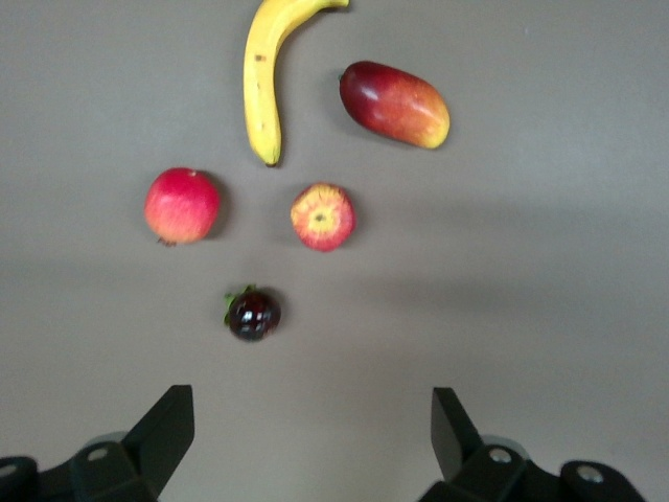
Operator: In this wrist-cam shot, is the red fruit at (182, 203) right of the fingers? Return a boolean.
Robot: False
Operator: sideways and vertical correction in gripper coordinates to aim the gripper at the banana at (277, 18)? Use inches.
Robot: Left 2.0 in, up 10.8 in.
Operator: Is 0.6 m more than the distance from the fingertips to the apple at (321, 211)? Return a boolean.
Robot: True
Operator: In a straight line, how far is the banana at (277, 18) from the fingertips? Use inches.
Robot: 15.0 in.
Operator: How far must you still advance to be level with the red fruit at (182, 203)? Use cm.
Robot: 24.9 cm.
